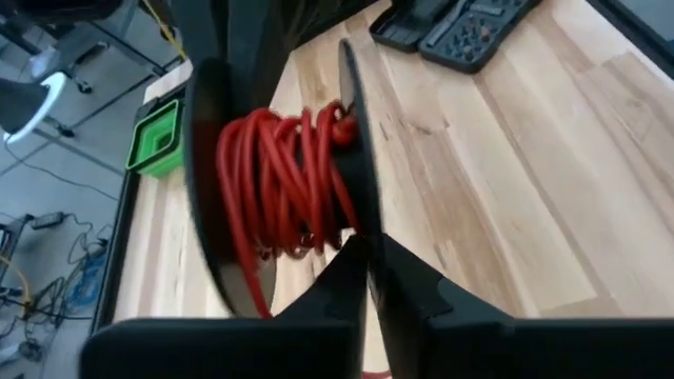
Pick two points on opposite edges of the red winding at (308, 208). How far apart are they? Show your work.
Real size ≈ 3.2 cm
Endpoints: (227, 217), (352, 204)
Size in the image = √((352 − 227)² + (217 − 204)²) = 126 px
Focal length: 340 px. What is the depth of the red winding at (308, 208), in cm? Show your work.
Distance = focal length × real size / size in the image = 340 × 3.2 / 126 = 8.6 cm
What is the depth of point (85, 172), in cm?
270.6
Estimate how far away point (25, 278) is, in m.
2.339
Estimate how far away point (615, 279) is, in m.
0.260
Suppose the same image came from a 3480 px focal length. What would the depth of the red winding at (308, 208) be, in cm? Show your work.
Distance = focal length × real size / size in the image = 3480 × 3.2 / 126 = 88.4 cm
